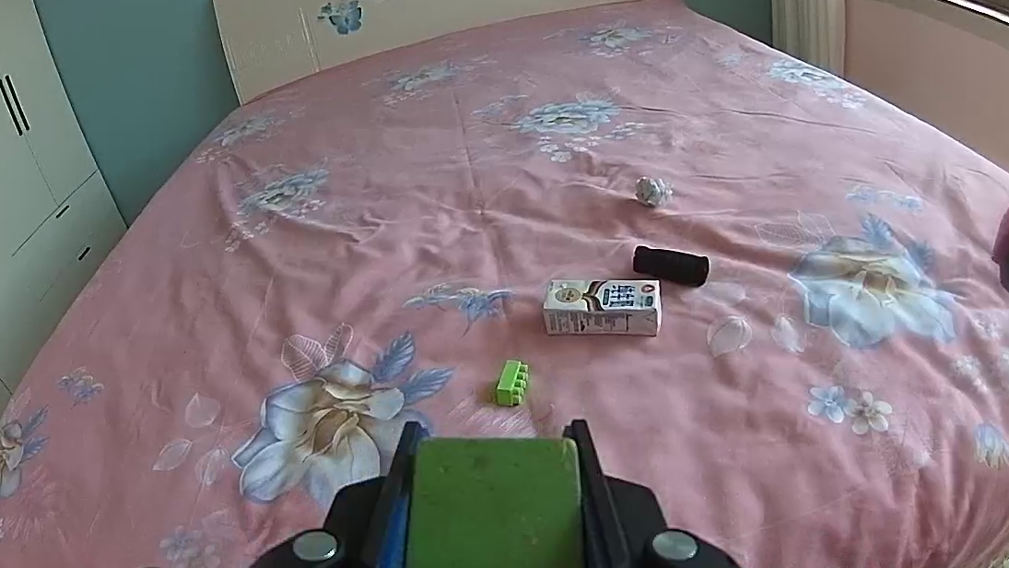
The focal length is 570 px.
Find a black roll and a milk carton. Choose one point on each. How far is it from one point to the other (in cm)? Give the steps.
Black roll: pixel (670, 266), depth ≈ 62.5 cm
Milk carton: pixel (603, 307), depth ≈ 57.6 cm
Gap in the image plane ≈ 10.0 cm
Depth gap = 62.5 − 57.6 = 4.9 cm
Straight-line distance = √(gap in the image plane² + depth gap²) = √(10.0² + 4.9²) = 11.1 cm
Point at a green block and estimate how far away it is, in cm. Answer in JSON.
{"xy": [492, 524], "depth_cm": 9.0}
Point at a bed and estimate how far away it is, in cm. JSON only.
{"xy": [403, 206], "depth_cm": 93.2}
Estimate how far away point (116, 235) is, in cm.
232.1
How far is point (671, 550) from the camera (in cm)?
7.7
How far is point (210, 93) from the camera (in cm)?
213.7
